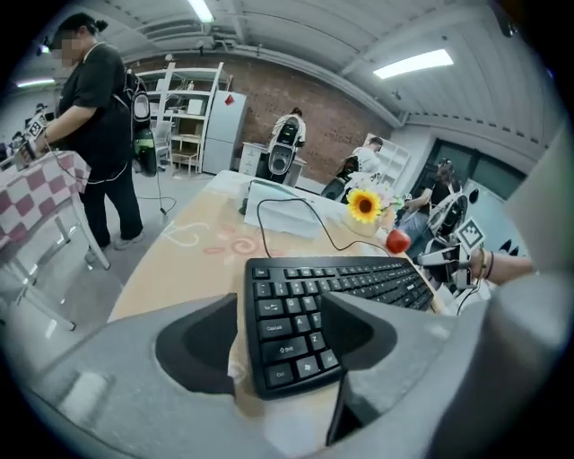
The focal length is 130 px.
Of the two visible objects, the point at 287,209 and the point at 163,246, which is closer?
the point at 163,246

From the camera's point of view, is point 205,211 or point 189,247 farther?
point 205,211

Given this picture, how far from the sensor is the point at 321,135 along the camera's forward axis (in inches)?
102.75

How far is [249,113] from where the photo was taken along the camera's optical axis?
2.247 metres

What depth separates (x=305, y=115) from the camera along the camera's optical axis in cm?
234.7

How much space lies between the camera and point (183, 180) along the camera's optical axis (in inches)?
72.88

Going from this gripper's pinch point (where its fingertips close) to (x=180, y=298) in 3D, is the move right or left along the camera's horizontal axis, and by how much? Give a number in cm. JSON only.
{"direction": "left", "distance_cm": 11.2}

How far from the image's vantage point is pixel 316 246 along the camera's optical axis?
26.8cm

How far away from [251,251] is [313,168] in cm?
326.9

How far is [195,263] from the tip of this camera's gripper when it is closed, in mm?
122

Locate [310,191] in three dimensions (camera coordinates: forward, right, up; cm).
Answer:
(336.3, 71.9, 91.0)

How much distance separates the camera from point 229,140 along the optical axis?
203.1 cm

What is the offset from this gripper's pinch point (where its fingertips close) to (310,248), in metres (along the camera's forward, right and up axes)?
(0.147, 0.046, 0.011)

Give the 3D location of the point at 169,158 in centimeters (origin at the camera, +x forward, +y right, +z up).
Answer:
(189.8, -204.5, 125.4)

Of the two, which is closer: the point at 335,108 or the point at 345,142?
the point at 335,108

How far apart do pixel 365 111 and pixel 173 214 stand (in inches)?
162.51

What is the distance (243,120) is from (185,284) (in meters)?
2.971

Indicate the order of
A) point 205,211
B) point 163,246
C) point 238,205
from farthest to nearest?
point 238,205 > point 205,211 > point 163,246

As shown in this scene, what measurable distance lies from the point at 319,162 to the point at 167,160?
319.8cm

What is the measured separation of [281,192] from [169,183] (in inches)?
90.16

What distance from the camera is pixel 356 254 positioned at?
0.301 m

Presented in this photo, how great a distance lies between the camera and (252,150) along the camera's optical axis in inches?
87.41

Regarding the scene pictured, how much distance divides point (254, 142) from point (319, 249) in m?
2.857

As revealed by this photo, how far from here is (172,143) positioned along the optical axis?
1955mm

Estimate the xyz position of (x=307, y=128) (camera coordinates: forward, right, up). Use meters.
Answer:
(2.515, 0.527, 2.106)

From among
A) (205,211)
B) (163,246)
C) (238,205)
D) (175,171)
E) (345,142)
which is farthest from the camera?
(345,142)

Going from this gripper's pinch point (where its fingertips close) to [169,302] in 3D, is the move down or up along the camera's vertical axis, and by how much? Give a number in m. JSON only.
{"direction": "down", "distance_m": 0.022}
